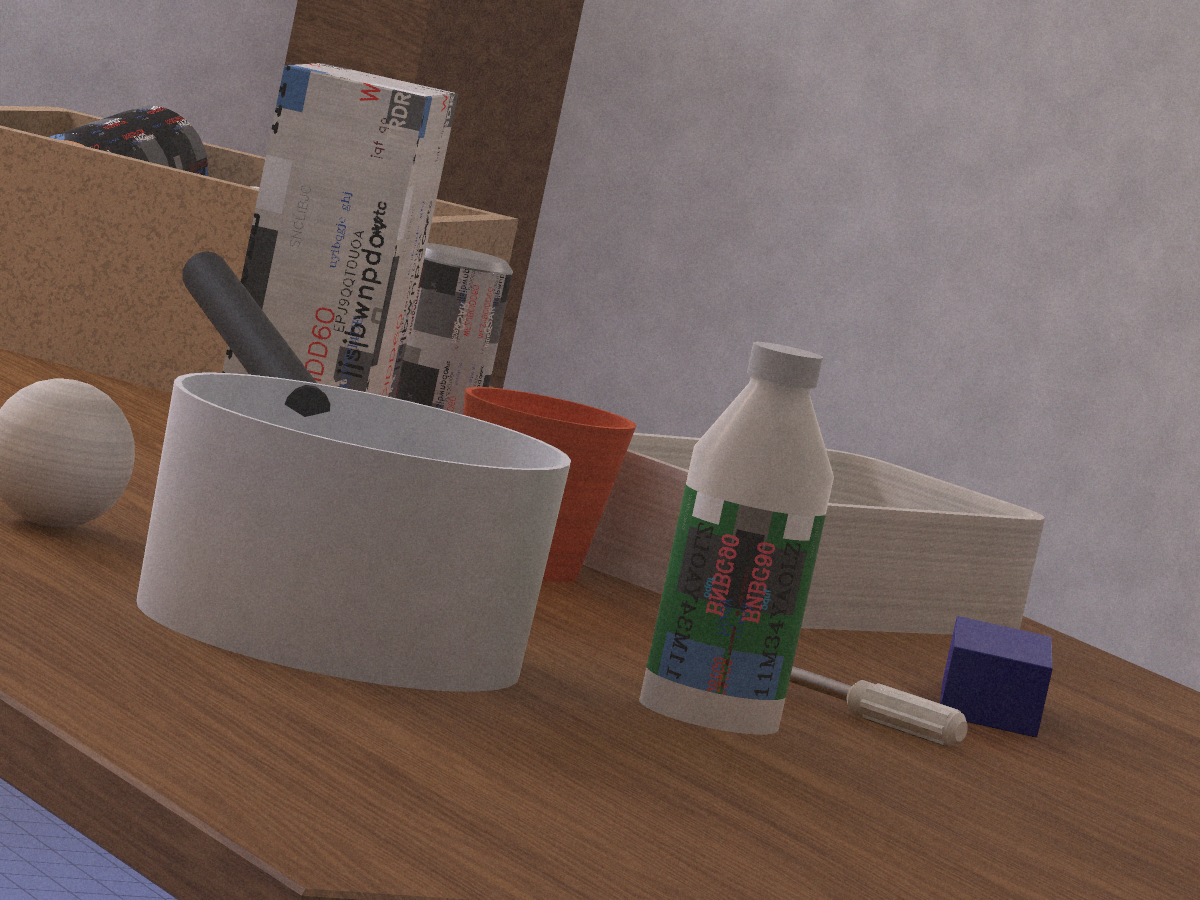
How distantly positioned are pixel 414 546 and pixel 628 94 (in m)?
3.11

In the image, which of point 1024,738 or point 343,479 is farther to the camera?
point 1024,738

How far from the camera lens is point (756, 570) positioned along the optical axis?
2.06 m

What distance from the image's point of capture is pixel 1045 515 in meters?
5.43

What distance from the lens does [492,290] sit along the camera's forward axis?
2.43 metres

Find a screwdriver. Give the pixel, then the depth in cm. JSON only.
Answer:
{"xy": [891, 708], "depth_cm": 214.9}

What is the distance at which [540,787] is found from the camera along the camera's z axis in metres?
1.87

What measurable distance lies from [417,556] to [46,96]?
2853 mm

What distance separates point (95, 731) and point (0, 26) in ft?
9.90

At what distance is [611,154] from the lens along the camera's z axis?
16.689 feet

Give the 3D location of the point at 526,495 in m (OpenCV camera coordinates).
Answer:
(-0.030, 0.019, 2.027)

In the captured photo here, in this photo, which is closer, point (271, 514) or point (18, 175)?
point (271, 514)

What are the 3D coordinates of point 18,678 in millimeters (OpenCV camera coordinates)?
(-220, 87, 1868)

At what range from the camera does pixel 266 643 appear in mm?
2004

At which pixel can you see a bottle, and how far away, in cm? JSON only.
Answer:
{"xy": [743, 554], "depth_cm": 205.6}

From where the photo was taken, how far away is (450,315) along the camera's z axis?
7.963ft

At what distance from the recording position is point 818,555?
2.37 metres

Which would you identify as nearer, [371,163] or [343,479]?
[343,479]

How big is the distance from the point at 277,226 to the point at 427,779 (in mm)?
525
